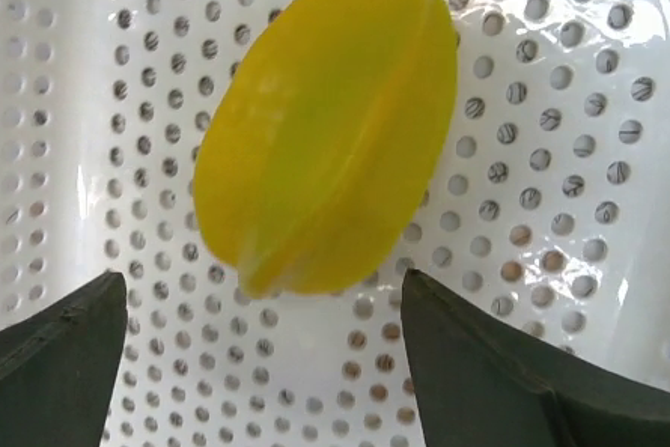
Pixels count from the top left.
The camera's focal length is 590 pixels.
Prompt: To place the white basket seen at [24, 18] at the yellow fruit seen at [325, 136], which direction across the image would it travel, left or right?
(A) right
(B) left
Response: (A)

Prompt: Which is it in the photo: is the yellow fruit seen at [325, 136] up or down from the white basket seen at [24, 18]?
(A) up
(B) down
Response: (B)

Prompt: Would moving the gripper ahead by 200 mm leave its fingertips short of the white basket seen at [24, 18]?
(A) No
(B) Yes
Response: (A)

